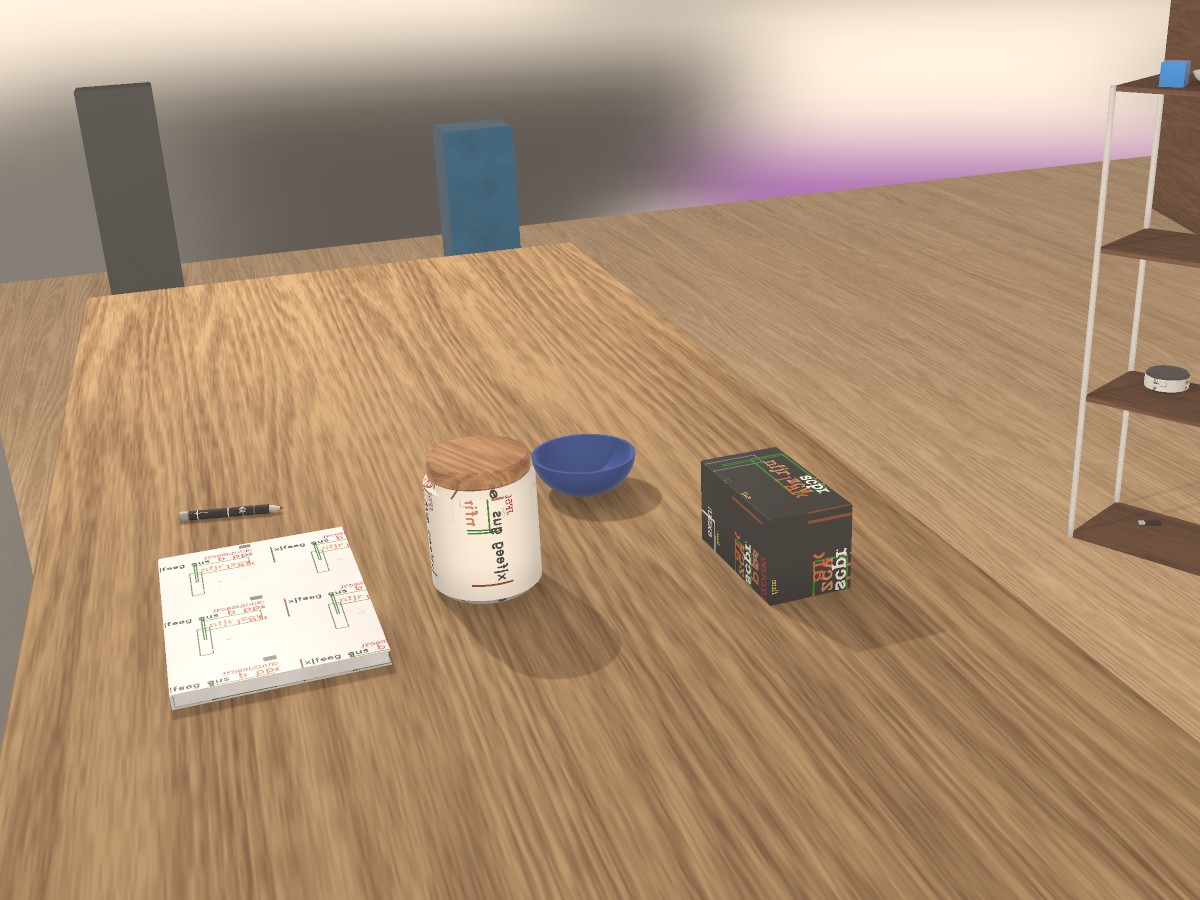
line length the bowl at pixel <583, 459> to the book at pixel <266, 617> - 37.1 centimeters.
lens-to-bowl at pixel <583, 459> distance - 129.3 centimeters.
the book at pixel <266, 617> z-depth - 103.4 centimeters.
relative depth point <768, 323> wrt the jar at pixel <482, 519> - 330.8 centimeters.
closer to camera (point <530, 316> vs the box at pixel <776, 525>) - The box at pixel <776, 525>.
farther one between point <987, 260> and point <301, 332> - Point <987, 260>.
